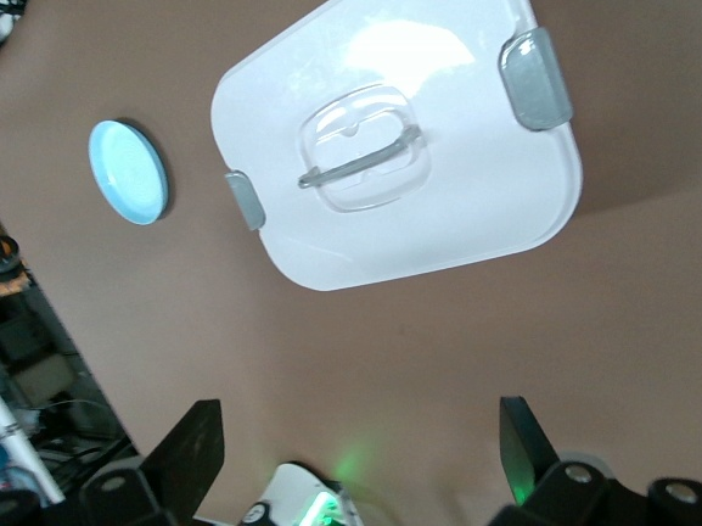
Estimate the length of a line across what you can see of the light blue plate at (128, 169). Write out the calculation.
Real span ≈ 18.5 cm
Opposite edges: (103, 120), (153, 220)
Span in the image = √((153 − 103)² + (220 − 120)²) = 112 px
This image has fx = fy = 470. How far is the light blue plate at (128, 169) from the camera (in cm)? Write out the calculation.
Depth = focal length × real span / span in the image = 470 × 18.5 / 112 = 77.6 cm
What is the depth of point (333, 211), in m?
0.45
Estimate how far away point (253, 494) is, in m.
1.07
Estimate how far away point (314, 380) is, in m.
0.80
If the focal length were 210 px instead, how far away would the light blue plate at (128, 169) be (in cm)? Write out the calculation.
Depth = focal length × real span / span in the image = 210 × 18.5 / 112 = 34.7 cm
